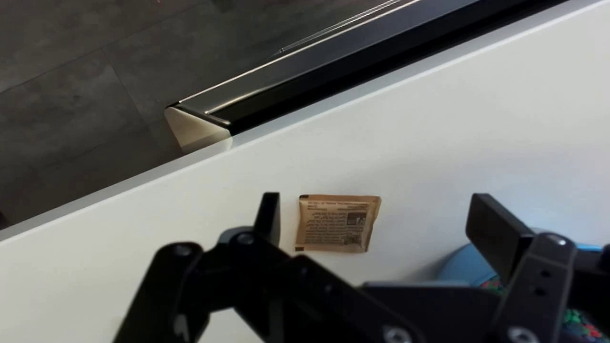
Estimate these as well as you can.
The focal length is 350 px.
**Could you check which is nearer to the camera, the point at [431, 313] or the point at [562, 188]?**
The point at [431, 313]

**Depth-wise, which is further back, the point at [23, 157] or the brown sachet at [337, 223]?**
The point at [23, 157]

**distance from the point at [337, 164] to the brown sachet at [337, 223], in metres?**
0.043 m

**which one closer to camera, the point at [425, 300] or the point at [251, 72]?**
The point at [425, 300]

**Please verify whether the lens is less than 0.57 m from the point at [542, 57].**
Yes

